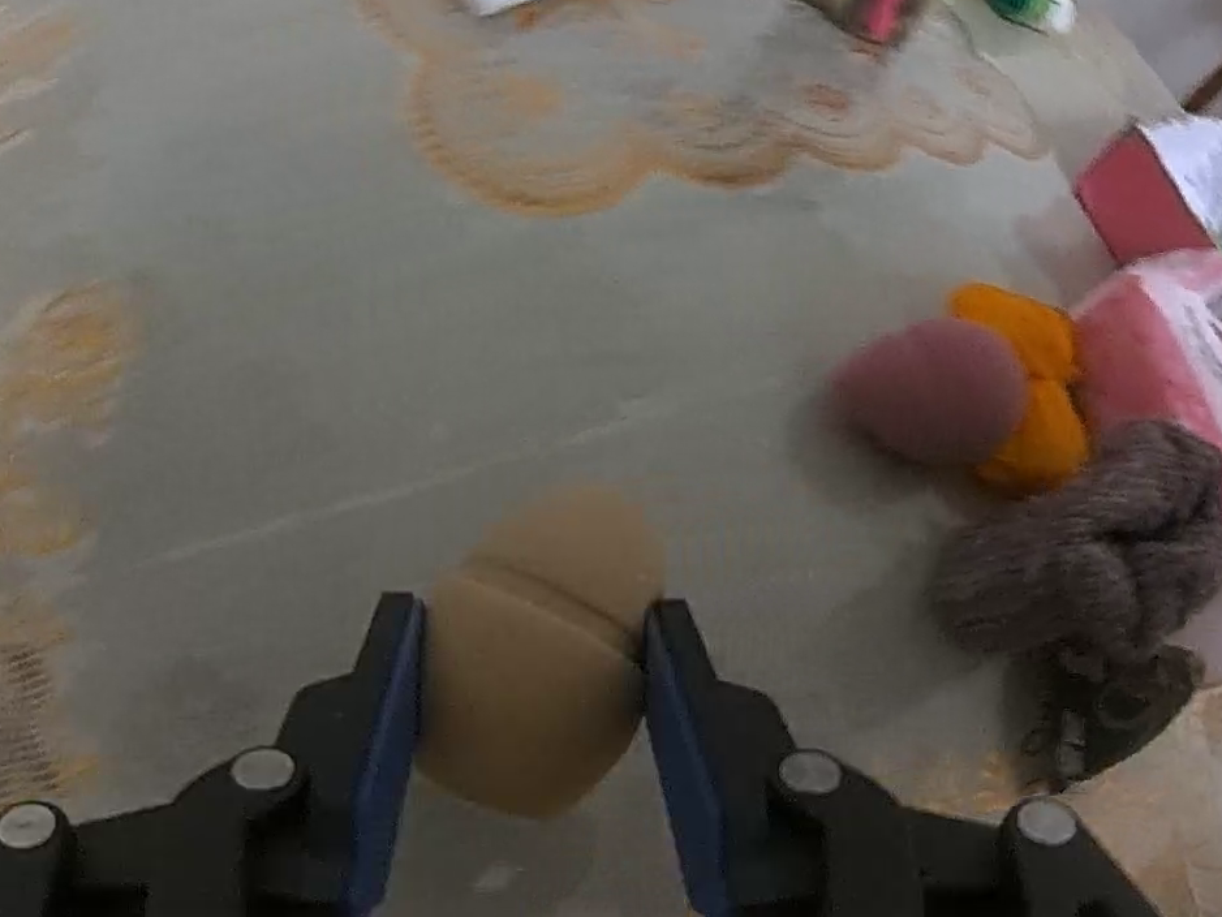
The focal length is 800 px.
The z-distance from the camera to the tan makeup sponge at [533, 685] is 0.111 m.
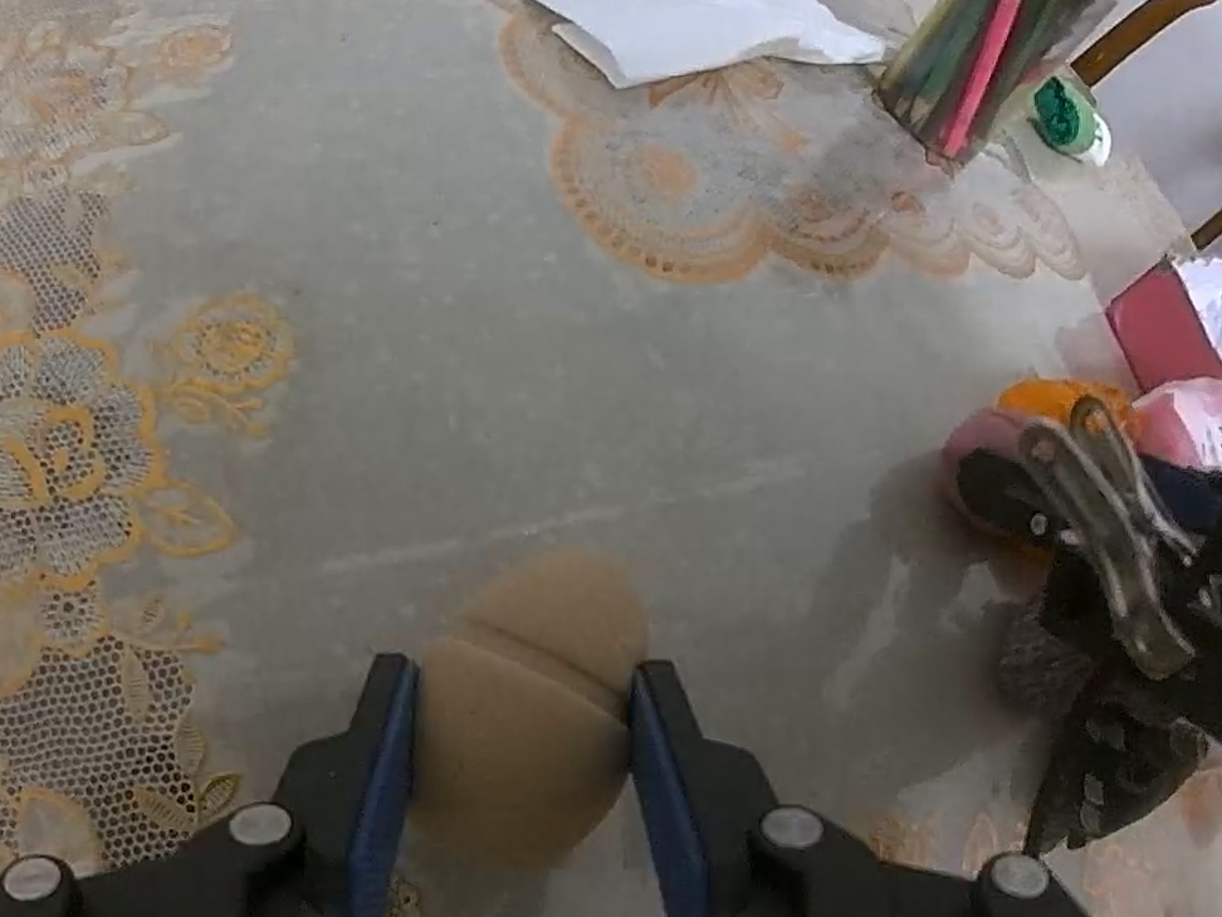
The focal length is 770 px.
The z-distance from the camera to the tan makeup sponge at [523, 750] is 0.110 m.
